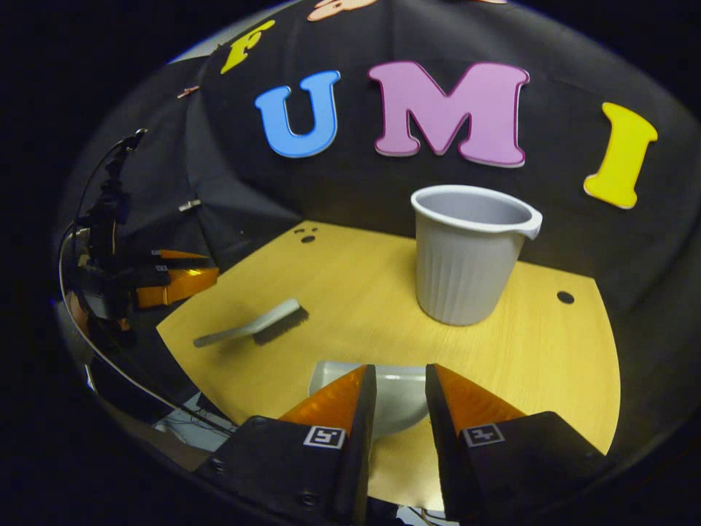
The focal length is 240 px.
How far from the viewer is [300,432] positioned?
0.067 metres

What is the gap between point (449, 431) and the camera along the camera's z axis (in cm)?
6.6

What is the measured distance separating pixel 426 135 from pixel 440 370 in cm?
50.8

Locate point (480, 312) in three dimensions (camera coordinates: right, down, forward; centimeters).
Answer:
(23.9, 10.5, 37.5)

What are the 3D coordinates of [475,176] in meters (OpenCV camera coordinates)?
(0.271, -0.228, 0.440)

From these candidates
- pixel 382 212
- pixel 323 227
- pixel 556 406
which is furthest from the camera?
pixel 323 227

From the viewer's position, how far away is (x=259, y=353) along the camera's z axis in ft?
1.416

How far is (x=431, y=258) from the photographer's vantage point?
0.365 m

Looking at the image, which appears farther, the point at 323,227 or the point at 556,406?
the point at 323,227

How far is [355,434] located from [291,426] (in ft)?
0.088

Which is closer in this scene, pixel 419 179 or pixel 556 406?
pixel 556 406

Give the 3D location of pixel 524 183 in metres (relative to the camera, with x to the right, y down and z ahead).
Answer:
(0.366, -0.207, 0.375)

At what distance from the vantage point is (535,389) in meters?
0.241

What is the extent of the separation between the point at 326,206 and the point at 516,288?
2.152 feet

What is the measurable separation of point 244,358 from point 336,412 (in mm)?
424

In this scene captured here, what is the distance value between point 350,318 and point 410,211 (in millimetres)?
372

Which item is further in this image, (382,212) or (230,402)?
(382,212)

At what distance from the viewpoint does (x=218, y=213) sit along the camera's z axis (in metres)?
0.917

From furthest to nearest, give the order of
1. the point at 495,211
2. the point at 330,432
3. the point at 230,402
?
the point at 495,211
the point at 230,402
the point at 330,432

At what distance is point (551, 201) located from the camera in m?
0.360

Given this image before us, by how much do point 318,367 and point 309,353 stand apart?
0.222ft

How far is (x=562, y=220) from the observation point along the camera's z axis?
0.370 m

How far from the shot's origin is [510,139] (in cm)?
32.5
